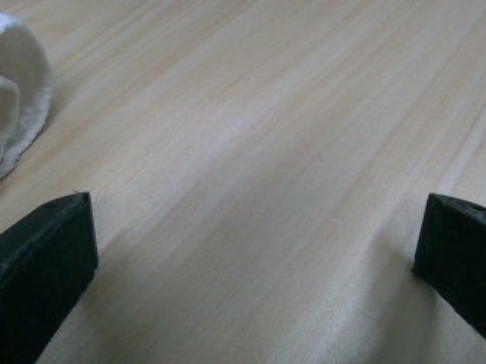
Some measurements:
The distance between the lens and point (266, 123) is 12.2cm.
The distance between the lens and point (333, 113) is 12.6cm.
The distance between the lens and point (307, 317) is 9.3cm.
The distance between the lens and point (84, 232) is 7.6cm.
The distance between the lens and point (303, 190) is 11.1cm.
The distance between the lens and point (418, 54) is 14.2cm.
